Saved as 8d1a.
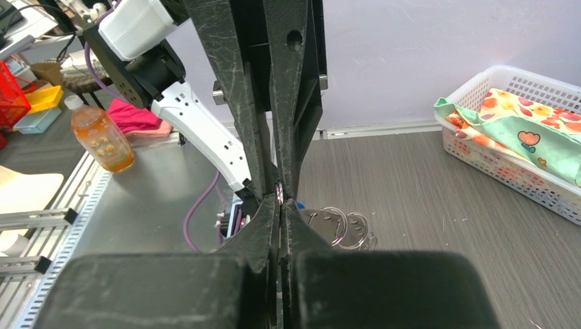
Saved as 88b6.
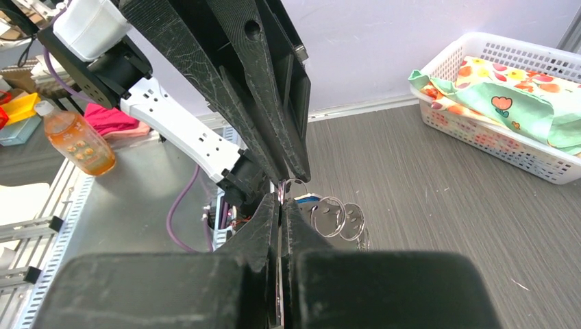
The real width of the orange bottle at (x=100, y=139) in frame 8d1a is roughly 3.3 inches.
